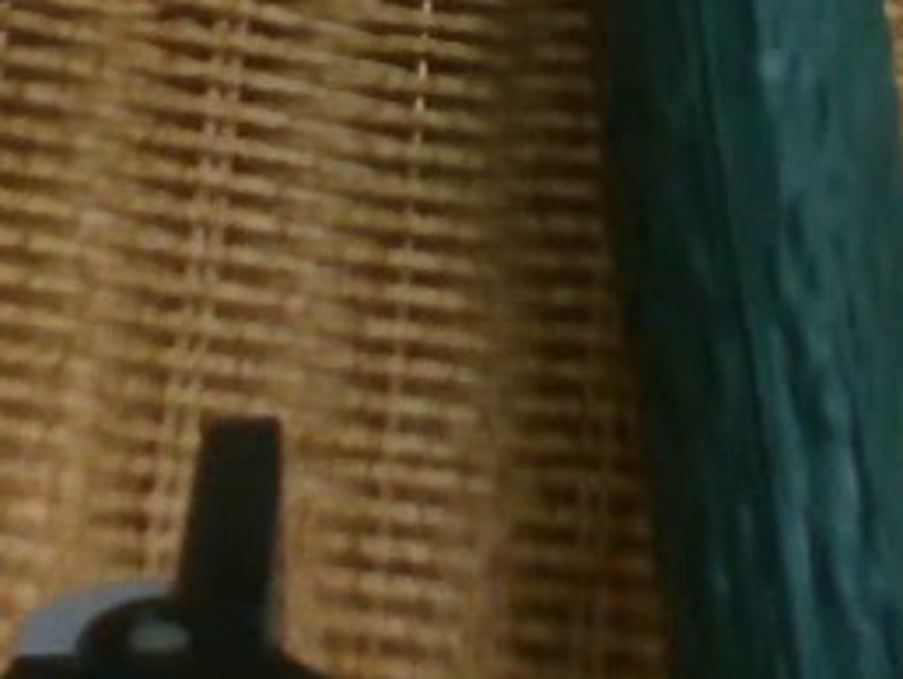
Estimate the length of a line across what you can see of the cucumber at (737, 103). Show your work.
Actual size ≈ 3.5 cm
Endpoints: (609, 121), (894, 82)
Size in the image = √((894 − 609)² + (121 − 82)²) = 288 px
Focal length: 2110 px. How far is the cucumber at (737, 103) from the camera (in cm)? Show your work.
Distance from the camera = focal length × actual size / size in the image = 2110 × 3.5 / 288 = 25.6 cm
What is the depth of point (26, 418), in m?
0.292
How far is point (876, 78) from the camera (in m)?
0.263
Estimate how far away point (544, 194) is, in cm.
29.7
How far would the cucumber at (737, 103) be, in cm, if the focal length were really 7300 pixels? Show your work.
Distance from the camera = focal length × actual size / size in the image = 7300 × 3.5 / 288 = 88.7 cm
